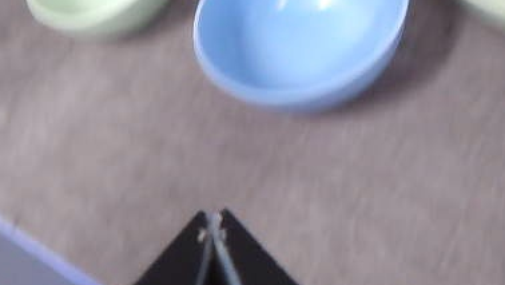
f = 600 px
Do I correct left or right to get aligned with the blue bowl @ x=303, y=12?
right

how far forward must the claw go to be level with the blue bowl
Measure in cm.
31.5cm

